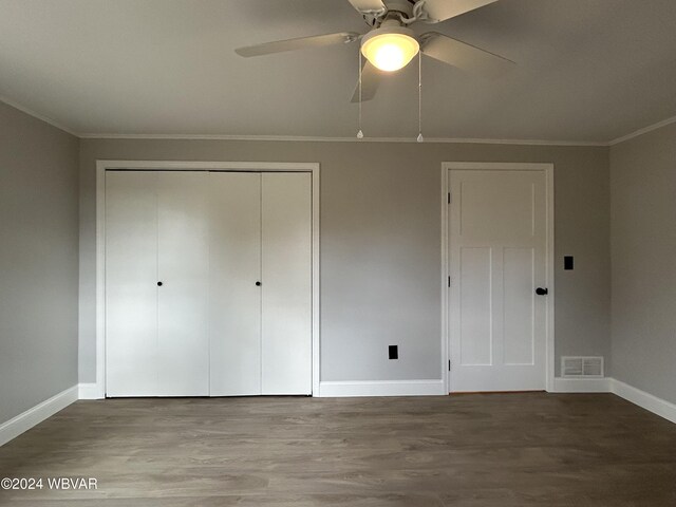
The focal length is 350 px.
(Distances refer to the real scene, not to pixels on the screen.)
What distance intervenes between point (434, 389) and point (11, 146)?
11.7ft

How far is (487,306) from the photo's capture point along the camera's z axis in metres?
3.03

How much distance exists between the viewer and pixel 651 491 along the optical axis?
180 centimetres

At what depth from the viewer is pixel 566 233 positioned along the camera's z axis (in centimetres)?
303

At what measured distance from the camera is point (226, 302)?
2.93m

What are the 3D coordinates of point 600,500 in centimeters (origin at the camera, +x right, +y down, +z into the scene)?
(131, 123, 174)

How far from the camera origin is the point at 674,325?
2.53 meters

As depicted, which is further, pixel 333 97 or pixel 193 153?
pixel 193 153

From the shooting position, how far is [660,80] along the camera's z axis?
1944 millimetres

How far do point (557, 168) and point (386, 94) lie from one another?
6.16 feet

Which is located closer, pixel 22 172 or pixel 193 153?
pixel 22 172

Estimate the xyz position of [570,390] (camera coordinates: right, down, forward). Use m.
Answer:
(2.02, 1.19, 3.02)

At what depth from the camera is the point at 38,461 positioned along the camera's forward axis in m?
2.04

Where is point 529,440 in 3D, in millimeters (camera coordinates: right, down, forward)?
(1246, 1218, 2260)

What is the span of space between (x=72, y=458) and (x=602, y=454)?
3.19m

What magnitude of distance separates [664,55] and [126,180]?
11.8 ft

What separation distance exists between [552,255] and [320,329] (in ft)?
6.93

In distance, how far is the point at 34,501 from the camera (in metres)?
1.73

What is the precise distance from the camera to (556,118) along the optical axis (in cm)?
251

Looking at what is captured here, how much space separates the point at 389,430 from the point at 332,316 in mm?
975

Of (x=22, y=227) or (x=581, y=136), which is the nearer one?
(x=22, y=227)
